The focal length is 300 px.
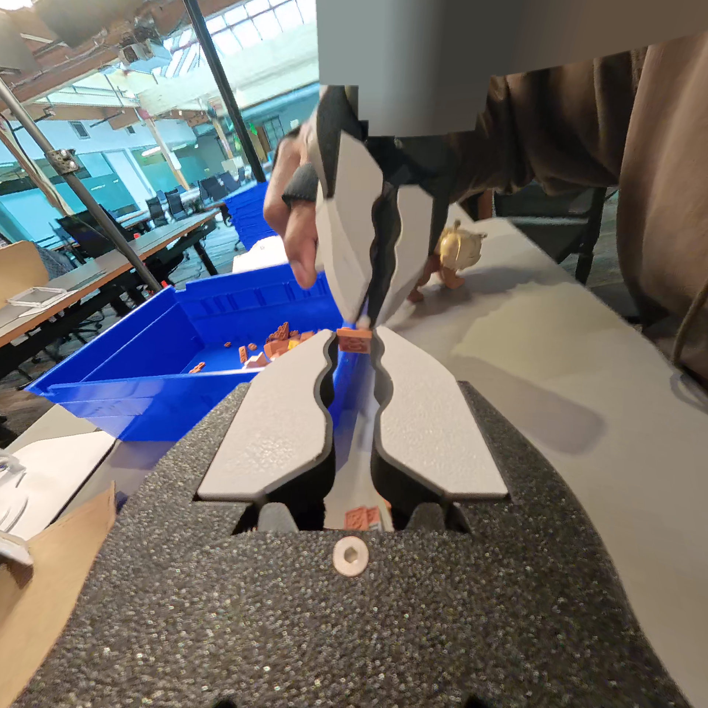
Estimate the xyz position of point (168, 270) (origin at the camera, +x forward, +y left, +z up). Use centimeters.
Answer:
(250.0, 156.0, 70.3)

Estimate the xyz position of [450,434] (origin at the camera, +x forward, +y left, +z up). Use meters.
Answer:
(0.077, -0.025, -0.021)

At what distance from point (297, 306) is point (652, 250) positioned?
0.36 meters

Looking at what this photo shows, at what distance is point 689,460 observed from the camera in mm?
185

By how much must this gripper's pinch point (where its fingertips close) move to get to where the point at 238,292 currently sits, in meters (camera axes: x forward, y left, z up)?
(0.272, 0.161, 0.077)

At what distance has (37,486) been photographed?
1.044 feet

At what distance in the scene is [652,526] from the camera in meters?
0.17

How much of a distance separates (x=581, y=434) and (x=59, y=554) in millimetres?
421

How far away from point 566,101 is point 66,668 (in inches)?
16.70

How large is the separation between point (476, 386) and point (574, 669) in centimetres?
25.1

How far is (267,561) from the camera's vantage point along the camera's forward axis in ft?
0.16

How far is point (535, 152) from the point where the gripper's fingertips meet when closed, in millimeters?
316

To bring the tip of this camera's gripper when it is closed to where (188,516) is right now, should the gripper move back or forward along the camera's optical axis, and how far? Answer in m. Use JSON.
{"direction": "back", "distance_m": 0.085}

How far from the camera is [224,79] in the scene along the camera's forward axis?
1.18m

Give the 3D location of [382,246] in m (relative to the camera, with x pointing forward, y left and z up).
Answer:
(0.164, -0.016, 0.059)

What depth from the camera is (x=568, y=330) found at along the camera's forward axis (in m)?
0.30

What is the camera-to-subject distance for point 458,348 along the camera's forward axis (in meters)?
0.32

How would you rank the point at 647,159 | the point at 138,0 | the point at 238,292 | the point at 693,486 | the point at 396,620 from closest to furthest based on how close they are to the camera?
the point at 396,620, the point at 693,486, the point at 647,159, the point at 238,292, the point at 138,0

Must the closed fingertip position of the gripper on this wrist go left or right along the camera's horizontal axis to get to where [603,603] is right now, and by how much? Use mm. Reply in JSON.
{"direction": "right", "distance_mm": 41}

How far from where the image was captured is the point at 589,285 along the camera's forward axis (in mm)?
1629

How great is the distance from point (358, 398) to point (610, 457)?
198 millimetres

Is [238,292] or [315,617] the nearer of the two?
[315,617]

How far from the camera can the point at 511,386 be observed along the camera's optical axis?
0.866ft

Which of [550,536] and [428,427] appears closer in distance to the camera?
[550,536]

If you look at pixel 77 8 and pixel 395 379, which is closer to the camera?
pixel 395 379

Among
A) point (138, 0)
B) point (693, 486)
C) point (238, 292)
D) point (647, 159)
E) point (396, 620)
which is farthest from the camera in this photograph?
point (138, 0)

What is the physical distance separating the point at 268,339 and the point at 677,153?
0.43 metres
